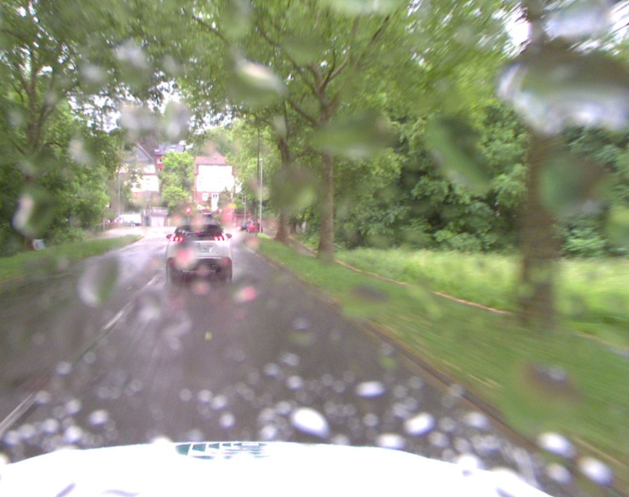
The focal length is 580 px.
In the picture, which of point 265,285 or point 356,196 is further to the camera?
point 356,196

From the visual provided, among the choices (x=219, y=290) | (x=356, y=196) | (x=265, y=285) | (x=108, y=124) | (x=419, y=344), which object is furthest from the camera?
(x=356, y=196)

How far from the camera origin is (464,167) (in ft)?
159

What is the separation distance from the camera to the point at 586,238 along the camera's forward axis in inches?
1470

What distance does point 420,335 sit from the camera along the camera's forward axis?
24.8 ft

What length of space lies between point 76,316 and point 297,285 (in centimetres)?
605

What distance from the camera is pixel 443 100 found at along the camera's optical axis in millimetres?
19734

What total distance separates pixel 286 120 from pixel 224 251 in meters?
23.0

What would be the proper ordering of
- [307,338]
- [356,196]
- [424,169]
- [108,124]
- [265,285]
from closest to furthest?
[307,338]
[265,285]
[108,124]
[356,196]
[424,169]

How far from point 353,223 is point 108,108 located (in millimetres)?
24169

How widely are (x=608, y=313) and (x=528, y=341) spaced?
428 inches

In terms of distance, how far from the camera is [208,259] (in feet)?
46.9

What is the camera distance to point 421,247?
4528 centimetres

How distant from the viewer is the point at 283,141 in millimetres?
37800

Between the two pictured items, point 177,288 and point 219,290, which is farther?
point 177,288

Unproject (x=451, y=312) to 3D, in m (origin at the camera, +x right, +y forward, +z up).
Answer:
(1.98, 9.53, -0.95)

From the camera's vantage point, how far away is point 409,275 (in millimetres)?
30953

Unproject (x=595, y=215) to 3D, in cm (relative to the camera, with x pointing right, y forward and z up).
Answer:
(1614, 3826, 202)

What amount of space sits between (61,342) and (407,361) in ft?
13.7

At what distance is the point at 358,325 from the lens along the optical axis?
8.75 metres

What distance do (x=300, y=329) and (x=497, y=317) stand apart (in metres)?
2.86

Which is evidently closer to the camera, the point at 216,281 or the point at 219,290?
the point at 219,290

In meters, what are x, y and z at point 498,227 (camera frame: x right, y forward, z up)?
(15.83, 56.43, 2.03)
